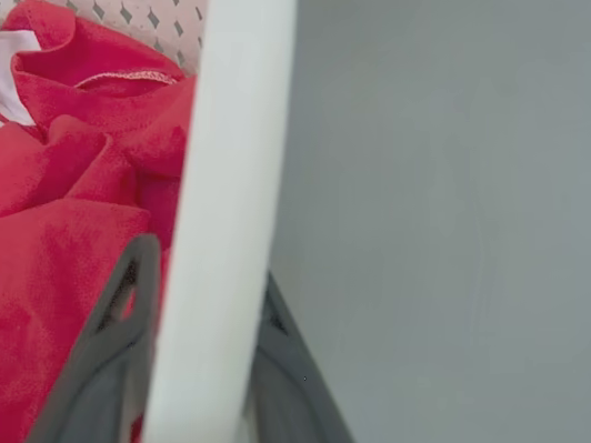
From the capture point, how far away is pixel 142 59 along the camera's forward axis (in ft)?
0.627

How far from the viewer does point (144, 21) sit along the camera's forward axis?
0.611 feet

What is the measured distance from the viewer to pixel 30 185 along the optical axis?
170mm

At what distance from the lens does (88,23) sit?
7.41 inches

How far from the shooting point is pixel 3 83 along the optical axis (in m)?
0.185

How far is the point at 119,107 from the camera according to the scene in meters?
0.186

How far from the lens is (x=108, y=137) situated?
174 mm
